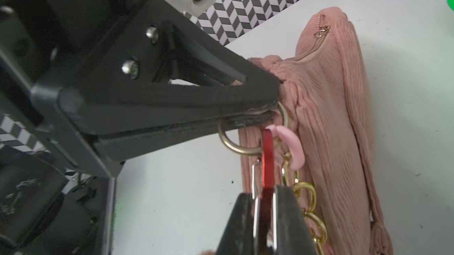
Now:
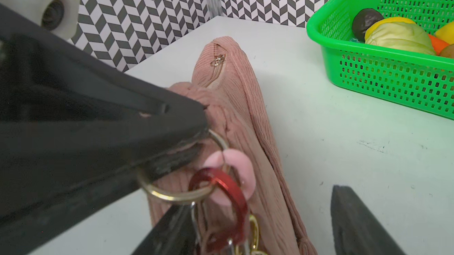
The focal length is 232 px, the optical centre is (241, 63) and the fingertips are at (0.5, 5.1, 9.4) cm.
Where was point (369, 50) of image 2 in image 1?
out of view
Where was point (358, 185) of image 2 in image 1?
out of view
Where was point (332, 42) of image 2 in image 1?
out of view
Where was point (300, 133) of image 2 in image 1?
[410, 117]
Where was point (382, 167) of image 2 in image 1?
out of view
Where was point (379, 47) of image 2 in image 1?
out of view
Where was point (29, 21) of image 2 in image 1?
[176, 10]
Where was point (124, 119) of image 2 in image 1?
[213, 86]
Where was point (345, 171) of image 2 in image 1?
out of view
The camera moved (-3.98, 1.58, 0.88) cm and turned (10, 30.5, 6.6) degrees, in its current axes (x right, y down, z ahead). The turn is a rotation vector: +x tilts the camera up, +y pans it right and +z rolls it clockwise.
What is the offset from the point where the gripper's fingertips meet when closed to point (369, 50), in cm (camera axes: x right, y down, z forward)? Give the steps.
Same point in image 1: out of view, so can't triangulate
Estimated depth ≈ 29.2 cm
Right of the camera = (x - centre x) * depth / focal length = (369 - 241) * 29.2 / 232 = 16.1 cm
Down from the camera = (y - centre y) * depth / focal length = (50 - 63) * 29.2 / 232 = -1.6 cm
From the fingertips = (right, down, depth) - fingertips = (16.1, -1.6, 29.2) - (0.5, 5.1, 9.4) = (15.6, -6.7, 19.8) cm
Between the fingers? no
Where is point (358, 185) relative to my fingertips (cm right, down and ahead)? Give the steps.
Same point in image 1: out of view, so can't triangulate
Estimated depth ≈ 24.6 cm
Right of the camera ≈ 12.4 cm
Down from the camera ≈ 12.1 cm
From the fingertips = (right, down, depth) - fingertips = (12.4, 12.1, 24.6) - (0.5, 5.1, 9.4) = (11.9, 7.0, 15.2) cm
Between the fingers? no
